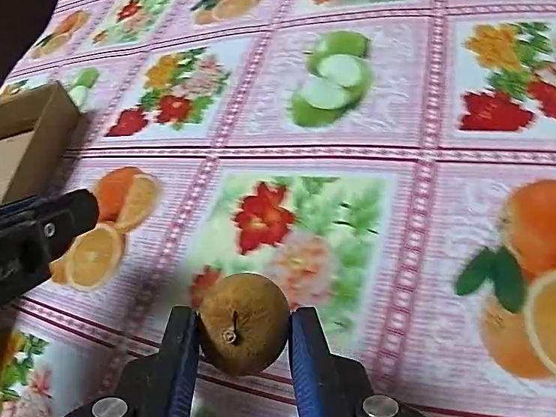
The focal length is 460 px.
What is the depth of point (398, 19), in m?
0.275
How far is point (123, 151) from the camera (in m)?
0.311
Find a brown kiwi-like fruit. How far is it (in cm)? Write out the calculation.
Position in the image: (246, 313)
Edges: (241, 273), (247, 375)
Size in pixels = √((247 − 241)² + (375 − 273)²) = 102 px
True size ≈ 2.6 cm
Depth = focal length × true size ÷ size in pixels = 460 × 2.6 ÷ 102 = 11.7 cm
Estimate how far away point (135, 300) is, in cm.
22.6
